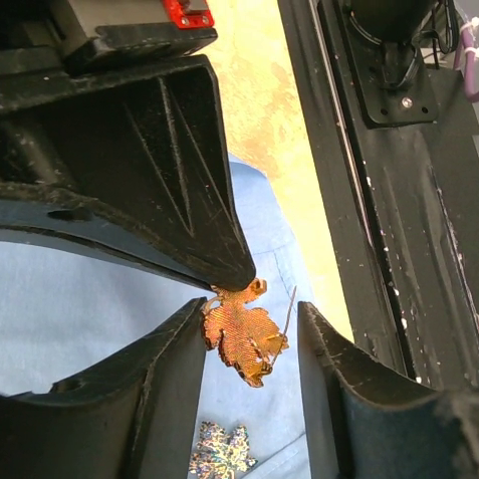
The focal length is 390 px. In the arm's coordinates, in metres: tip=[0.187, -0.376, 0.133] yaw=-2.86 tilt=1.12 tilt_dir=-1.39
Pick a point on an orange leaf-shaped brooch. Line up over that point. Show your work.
Orange leaf-shaped brooch: at (250, 341)
Spot straight below the gripper: (251, 308)
Offset right in the picture ≈ 0.000 m
Offset up in the picture ≈ -0.012 m
Picture right, in the arm's axes = (cos(yaw), sin(yaw)) = (cos(-2.86), sin(-2.86)) = (-0.961, -0.278)
Picture up, in the arm's axes = (-sin(yaw), cos(yaw)) = (0.278, -0.961)
Move = offset right * picture right + offset up * picture up = 0.000 * (-0.961, -0.278) + (-0.012) * (0.278, -0.961) = (-0.003, 0.012) m
Goal = tip + move = (0.187, -0.376) + (-0.003, 0.012) = (0.184, -0.364) m
Length of the move = sqrt((-0.003)^2 + 0.012^2) = 0.012 m
Already lined up (within 0.02 m)? 0.012 < 0.02, so yes
